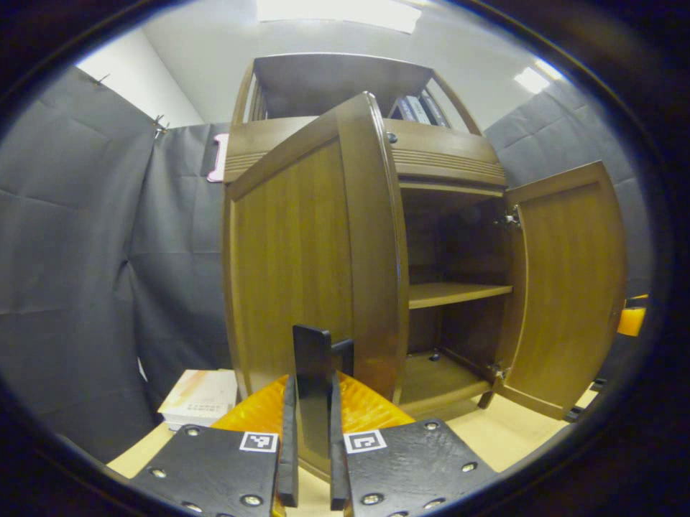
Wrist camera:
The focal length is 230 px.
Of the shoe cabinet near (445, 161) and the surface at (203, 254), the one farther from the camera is the surface at (203, 254).
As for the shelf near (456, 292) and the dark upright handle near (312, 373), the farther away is the shelf.
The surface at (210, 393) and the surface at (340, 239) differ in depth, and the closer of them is the surface at (340, 239).
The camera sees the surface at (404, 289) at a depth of 12.7 cm.
